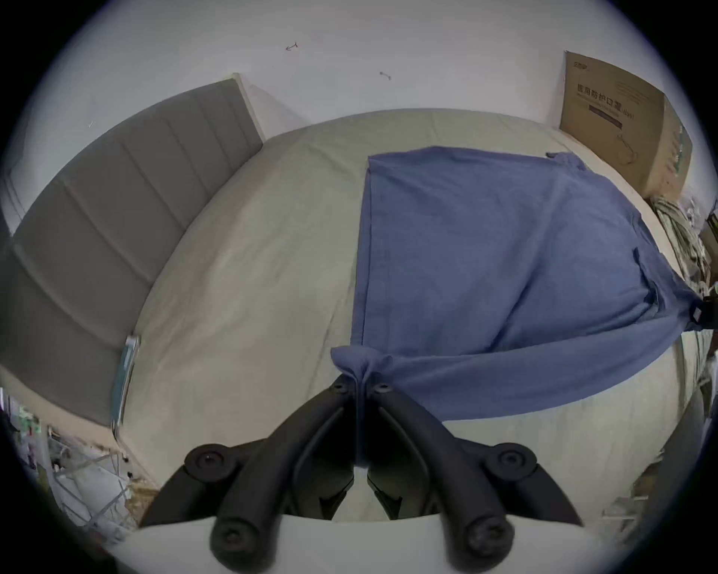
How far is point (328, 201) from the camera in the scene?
306mm

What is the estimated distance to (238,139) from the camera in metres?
0.569

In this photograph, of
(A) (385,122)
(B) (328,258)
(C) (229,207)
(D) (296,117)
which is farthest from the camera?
(D) (296,117)

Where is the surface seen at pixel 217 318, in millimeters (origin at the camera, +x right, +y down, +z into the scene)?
(-172, 37, 220)

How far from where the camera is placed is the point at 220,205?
1.385 feet

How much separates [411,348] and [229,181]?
2.257 ft

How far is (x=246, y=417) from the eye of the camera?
15.1 centimetres

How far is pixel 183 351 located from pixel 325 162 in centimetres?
43.3

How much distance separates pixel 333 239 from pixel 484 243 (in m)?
0.176

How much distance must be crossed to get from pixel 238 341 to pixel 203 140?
0.634 meters

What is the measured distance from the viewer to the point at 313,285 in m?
0.220

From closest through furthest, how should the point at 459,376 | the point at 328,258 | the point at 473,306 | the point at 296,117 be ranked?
the point at 459,376, the point at 473,306, the point at 328,258, the point at 296,117

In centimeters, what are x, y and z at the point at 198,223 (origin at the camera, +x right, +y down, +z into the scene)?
(-39.0, -15.6, 40.3)

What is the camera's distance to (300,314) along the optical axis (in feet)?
0.664

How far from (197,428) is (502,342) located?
0.997 feet

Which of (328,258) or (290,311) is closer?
(290,311)

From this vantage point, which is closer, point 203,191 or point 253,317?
point 253,317

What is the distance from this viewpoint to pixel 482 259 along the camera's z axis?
0.194 m

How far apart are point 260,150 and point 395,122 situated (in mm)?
524

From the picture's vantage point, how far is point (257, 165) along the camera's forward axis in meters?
0.532

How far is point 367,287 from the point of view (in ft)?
0.670

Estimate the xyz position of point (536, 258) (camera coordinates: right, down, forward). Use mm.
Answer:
(191, -32, 177)

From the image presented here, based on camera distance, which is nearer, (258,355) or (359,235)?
(258,355)
